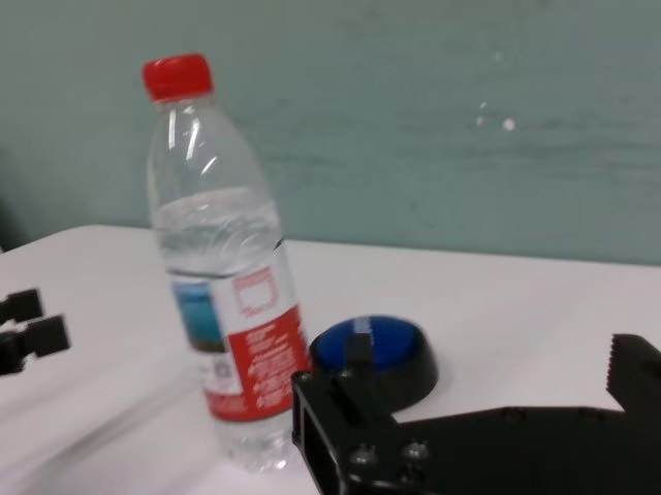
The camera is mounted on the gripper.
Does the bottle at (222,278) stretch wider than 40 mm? Yes
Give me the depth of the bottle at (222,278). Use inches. 12 in
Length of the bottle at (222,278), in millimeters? 224 mm
